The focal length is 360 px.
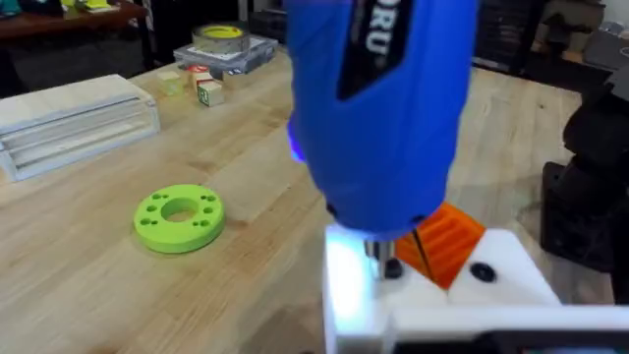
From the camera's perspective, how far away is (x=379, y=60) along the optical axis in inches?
3.79

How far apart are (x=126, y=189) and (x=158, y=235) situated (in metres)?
0.11

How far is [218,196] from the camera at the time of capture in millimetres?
423

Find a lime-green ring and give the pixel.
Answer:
(179, 216)

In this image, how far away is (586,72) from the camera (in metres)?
1.49

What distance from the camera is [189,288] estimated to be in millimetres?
321

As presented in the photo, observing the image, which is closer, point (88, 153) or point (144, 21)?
point (88, 153)

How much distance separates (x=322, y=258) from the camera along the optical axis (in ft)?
1.19

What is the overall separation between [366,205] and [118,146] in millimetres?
461

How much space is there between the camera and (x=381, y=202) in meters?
0.12

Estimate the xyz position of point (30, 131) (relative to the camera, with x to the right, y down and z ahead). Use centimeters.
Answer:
(-33.4, -5.9, 42.5)

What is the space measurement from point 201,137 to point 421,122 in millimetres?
462

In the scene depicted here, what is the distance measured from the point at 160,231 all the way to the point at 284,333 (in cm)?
15.5

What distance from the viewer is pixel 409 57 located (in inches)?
3.75

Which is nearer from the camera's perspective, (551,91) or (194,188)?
(194,188)

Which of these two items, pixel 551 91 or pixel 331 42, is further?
pixel 551 91

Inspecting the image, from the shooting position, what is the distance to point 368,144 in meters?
0.11

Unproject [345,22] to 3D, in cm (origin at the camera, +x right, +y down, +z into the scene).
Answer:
(0.9, -4.2, 9.6)
